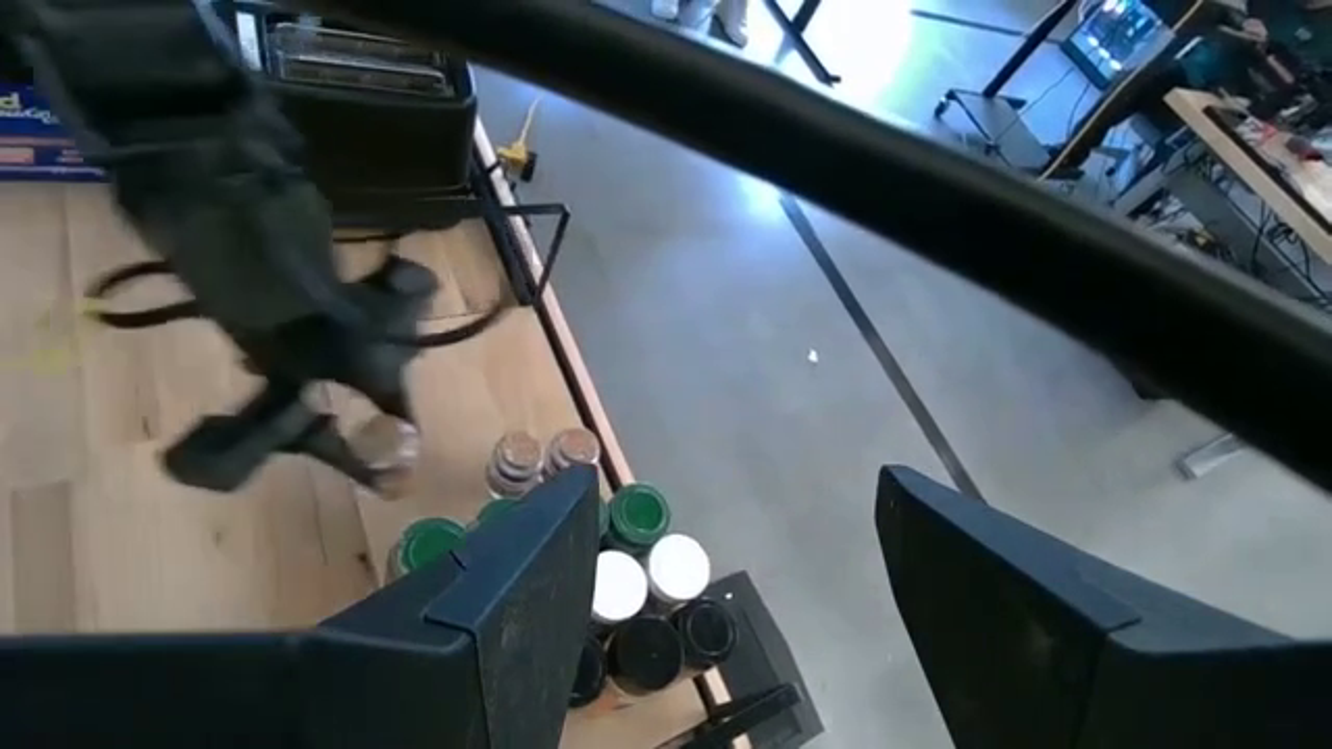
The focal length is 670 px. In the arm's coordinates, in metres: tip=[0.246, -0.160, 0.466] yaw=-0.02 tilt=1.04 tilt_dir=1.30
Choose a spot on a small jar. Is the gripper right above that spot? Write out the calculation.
Small jar: at (515, 456)
Going straight down, the gripper lands: below the image
Offset right in the image ≈ 0.011 m
Offset up in the image ≈ 0.200 m
Image right, in the arm's axes = (cos(yaw), sin(yaw)) = (cos(-0.02), sin(-0.02)) = (1.000, -0.020)
Image up, in the arm's axes = (-sin(yaw), cos(yaw)) = (0.020, 1.000)
Move = offset right × image right + offset up × image up = 0.011 × (1.000, -0.020) + 0.200 × (0.020, 1.000) = (0.015, 0.200) m
Target = tip + move = (0.246, -0.160) + (0.015, 0.200) = (0.261, 0.040) m
Length of the move = √(0.015² + 0.200²) = 0.201 m
Lined up (within 0.02 m)? 0.201 ≥ 0.02, so no
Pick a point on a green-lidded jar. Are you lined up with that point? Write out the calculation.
Green-lidded jar: at (639, 510)
Going straight down, the gripper lands: below the image
Offset right in the image ≈ 0.097 m
Offset up in the image ≈ 0.153 m
Image right, in the arm's axes = (cos(yaw), sin(yaw)) = (cos(-0.02), sin(-0.02)) = (1.000, -0.020)
Image up, in the arm's axes = (-sin(yaw), cos(yaw)) = (0.020, 1.000)
Move = offset right × image right + offset up × image up = 0.097 × (1.000, -0.020) + 0.153 × (0.020, 1.000) = (0.100, 0.151) m
Target = tip + move = (0.246, -0.160) + (0.100, 0.151) = (0.346, -0.009) m
Length of the move = √(0.100² + 0.151²) = 0.181 m
Lined up (within 0.02 m)? 0.181 ≥ 0.02, so no
